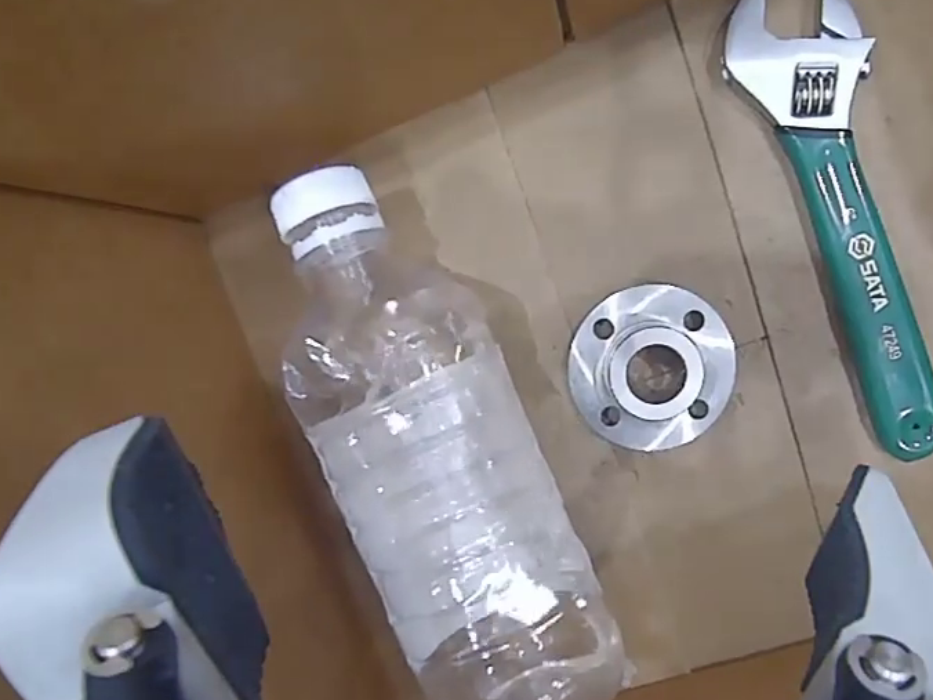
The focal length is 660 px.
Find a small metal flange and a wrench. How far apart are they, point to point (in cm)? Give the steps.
Small metal flange: pixel (649, 361), depth ≈ 22.8 cm
Wrench: pixel (802, 83), depth ≈ 20.0 cm
Difference across the image ≈ 9.4 cm
Depth difference = 22.8 − 20.0 = 2.8 cm
Straight-line distance = √(difference across the image² + depth difference²) = √(9.4² + 2.8²) = 9.8 cm
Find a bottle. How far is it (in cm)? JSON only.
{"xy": [398, 387], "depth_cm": 19.3}
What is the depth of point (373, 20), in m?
0.161
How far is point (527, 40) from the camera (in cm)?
20.0
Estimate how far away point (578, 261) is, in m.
0.227
